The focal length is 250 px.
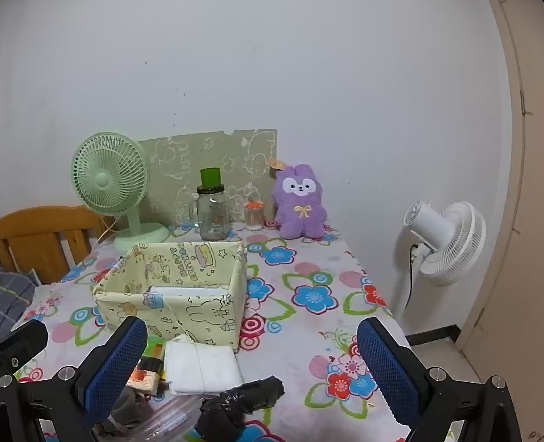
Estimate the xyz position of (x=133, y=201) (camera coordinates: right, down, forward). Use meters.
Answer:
(-0.331, -0.053, 0.547)

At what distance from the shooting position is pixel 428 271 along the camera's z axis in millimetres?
661

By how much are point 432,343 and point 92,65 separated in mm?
1958

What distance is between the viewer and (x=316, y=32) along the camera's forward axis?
0.607m

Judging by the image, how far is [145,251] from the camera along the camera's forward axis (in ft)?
1.304

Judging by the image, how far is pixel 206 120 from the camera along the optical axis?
67.8cm

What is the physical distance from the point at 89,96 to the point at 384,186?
3.329 ft

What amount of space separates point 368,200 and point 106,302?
76.6cm

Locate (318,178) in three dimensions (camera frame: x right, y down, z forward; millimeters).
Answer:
(142, -130, 758)

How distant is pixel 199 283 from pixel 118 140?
370mm

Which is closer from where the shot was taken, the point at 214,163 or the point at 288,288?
the point at 288,288

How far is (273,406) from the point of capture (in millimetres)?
222

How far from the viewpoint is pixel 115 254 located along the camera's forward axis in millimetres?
571

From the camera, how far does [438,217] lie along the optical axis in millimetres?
639

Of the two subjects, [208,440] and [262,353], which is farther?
[262,353]

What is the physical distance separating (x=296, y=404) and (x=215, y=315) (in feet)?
0.459

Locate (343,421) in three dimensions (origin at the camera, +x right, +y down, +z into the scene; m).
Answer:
(0.082, 0.207, 0.199)

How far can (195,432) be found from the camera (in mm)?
184

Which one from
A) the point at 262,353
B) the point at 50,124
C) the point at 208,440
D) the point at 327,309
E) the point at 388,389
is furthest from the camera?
the point at 50,124

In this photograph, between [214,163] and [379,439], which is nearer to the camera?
[379,439]

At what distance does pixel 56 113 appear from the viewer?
589mm

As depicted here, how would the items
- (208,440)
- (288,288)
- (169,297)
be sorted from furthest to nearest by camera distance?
(288,288)
(169,297)
(208,440)

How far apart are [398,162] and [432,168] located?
0.516 feet
